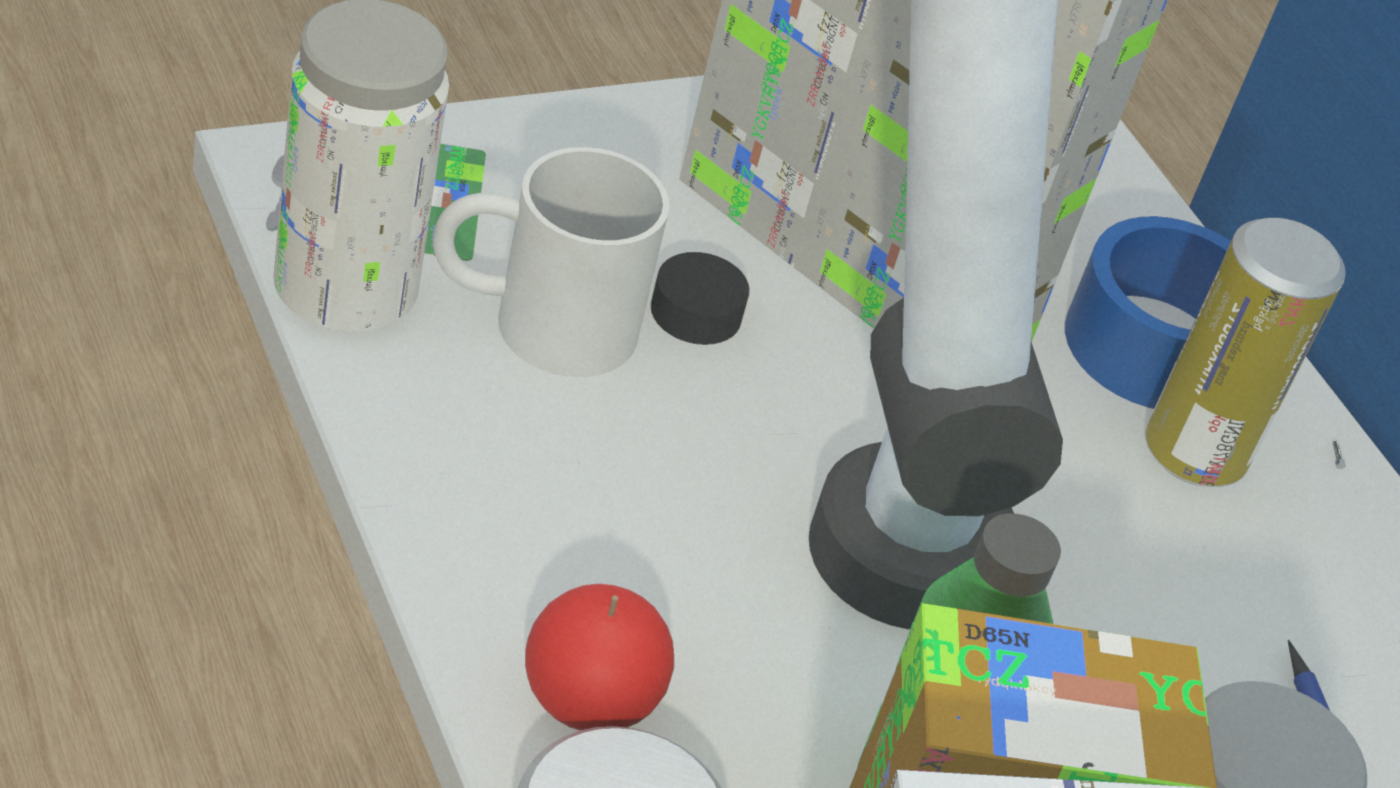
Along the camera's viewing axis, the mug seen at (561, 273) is 1094 mm out.
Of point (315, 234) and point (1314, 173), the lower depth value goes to point (315, 234).
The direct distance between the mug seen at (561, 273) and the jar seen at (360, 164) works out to 106 mm.
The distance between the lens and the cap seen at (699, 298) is 1164 mm.
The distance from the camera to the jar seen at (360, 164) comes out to 1051 mm.
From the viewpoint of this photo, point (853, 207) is 1174 mm away.
